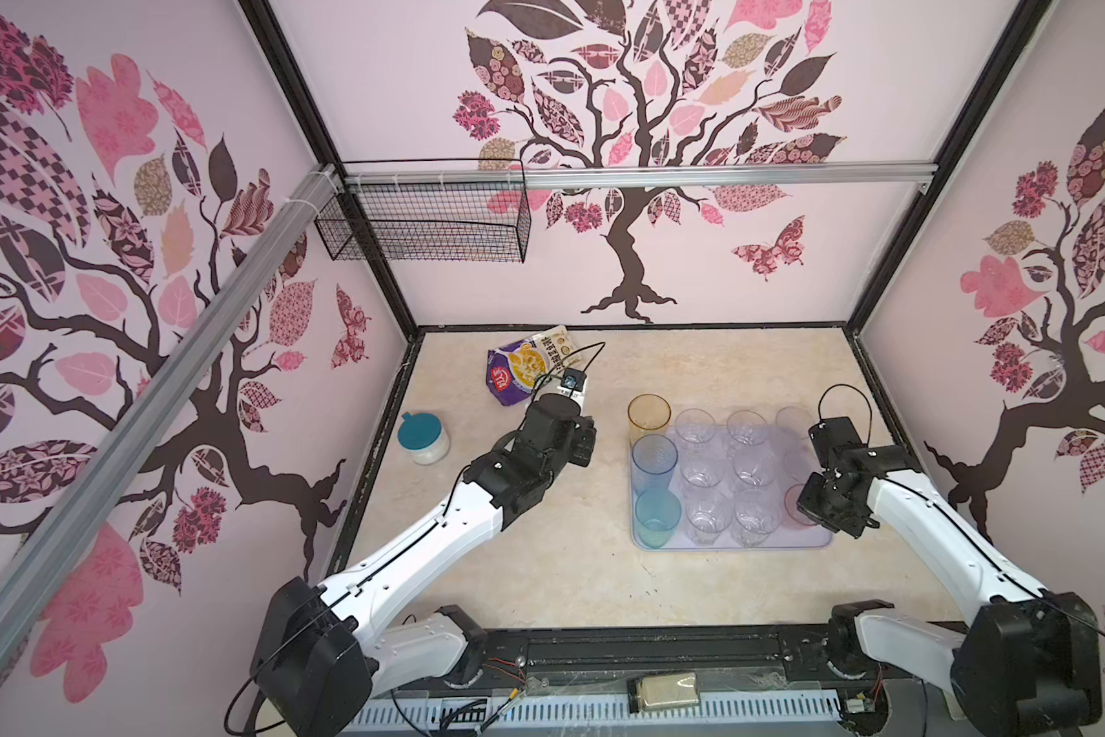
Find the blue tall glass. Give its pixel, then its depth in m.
(651, 467), 0.818 m
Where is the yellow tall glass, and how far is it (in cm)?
(651, 415), 90.5 cm
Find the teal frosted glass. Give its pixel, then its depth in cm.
(656, 511), 88.8 cm
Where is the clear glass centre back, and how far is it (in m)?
(757, 519), 0.893 m
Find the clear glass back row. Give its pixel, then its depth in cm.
(755, 468), 90.2 cm
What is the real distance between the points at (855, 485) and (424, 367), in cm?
96.8
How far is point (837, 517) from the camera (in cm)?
71.7
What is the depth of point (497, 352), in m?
1.17
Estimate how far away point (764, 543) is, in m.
0.87
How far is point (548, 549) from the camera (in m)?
0.88
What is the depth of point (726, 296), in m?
1.23
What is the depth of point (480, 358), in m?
1.16
